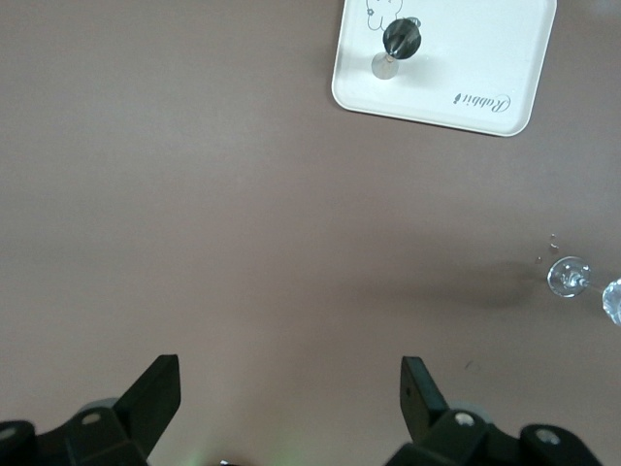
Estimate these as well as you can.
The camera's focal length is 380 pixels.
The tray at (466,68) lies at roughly 56.7 cm from the camera.
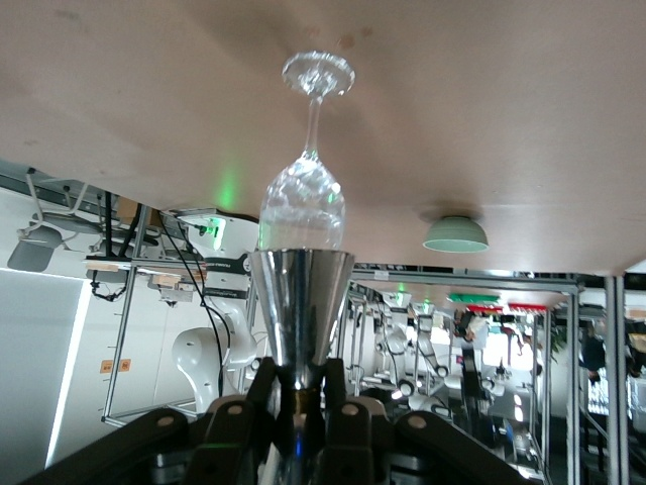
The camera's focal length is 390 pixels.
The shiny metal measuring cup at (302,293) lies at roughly 13.4 cm from the camera.
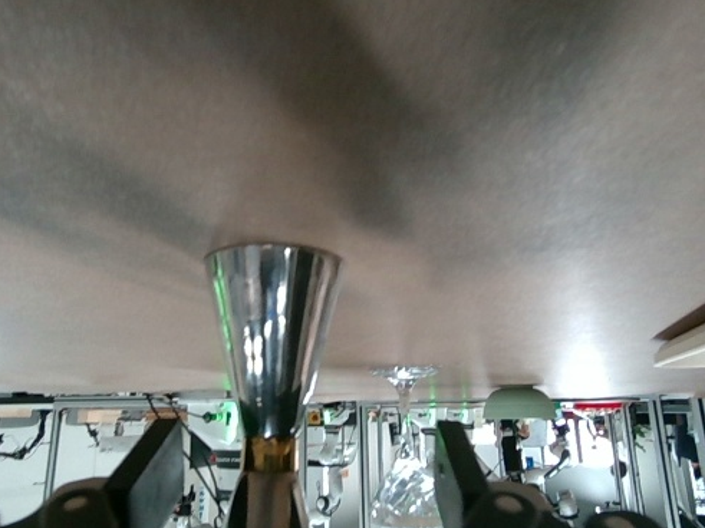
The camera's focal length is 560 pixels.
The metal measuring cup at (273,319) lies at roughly 14.3 cm from the camera.
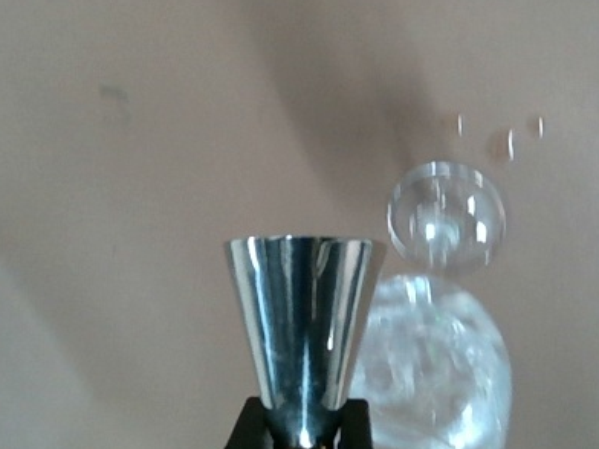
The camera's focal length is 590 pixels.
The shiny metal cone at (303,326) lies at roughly 13.1 cm from the camera.
